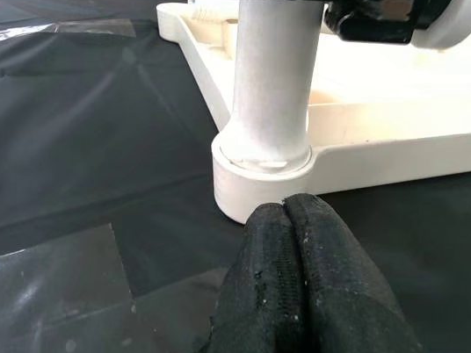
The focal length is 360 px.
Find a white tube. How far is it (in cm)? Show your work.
Location: (264, 137)
Endpoints: (235, 82), (309, 89)
Size in pixels = √((309 − 235)² + (89 − 82)²) = 74 px
Actual size ≈ 3.3 cm
Distance = focal length × actual size / size in pixels = 360 × 3.3 / 74 = 16.1 cm
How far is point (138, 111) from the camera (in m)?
0.279
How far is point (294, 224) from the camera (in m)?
0.079
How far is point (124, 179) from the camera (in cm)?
21.3
